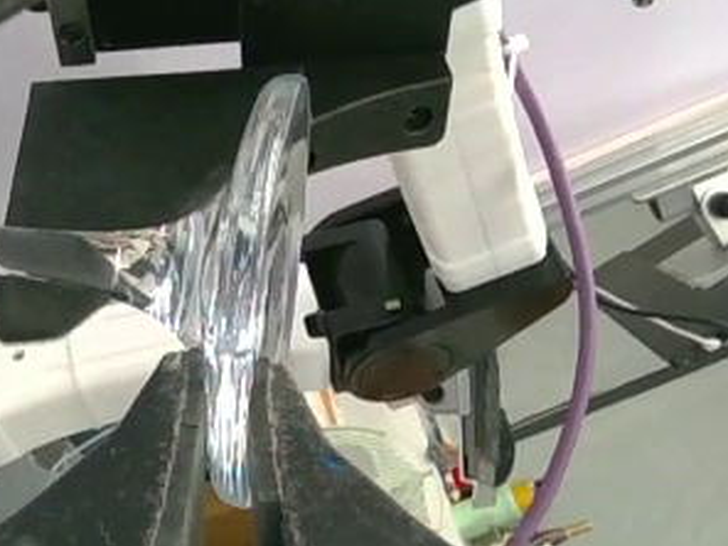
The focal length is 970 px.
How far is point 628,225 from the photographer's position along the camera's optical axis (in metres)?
0.994

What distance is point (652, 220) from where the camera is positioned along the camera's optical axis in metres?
0.956

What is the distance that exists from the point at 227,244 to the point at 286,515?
0.235 feet

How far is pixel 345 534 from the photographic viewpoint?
0.265ft

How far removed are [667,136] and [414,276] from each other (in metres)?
0.405

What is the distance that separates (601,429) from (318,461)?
10.673 feet

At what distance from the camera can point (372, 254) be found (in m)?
0.510

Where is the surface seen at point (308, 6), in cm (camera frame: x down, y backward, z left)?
(-6.2, -22.2, 1.3)

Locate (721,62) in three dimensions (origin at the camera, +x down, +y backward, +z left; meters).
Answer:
(-0.169, -0.810, -0.284)

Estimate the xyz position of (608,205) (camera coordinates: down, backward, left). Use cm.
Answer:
(-5.7, -84.2, -20.3)

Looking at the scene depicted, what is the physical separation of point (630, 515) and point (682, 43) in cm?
246.2

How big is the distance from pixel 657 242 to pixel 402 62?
0.765 meters

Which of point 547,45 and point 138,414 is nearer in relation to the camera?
point 138,414

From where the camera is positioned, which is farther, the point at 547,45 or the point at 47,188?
the point at 547,45

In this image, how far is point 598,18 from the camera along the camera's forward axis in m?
0.753

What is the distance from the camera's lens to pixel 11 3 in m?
0.125

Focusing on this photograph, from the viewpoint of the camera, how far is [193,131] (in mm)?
209

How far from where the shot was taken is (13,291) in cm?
17.2

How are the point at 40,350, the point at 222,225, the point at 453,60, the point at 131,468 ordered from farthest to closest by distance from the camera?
the point at 40,350 > the point at 453,60 > the point at 222,225 > the point at 131,468

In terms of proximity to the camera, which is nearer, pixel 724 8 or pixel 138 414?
pixel 138 414

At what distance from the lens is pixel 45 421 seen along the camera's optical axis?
0.482 m

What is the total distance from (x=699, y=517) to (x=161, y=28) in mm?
3009

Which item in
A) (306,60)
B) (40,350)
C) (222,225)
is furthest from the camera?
(40,350)
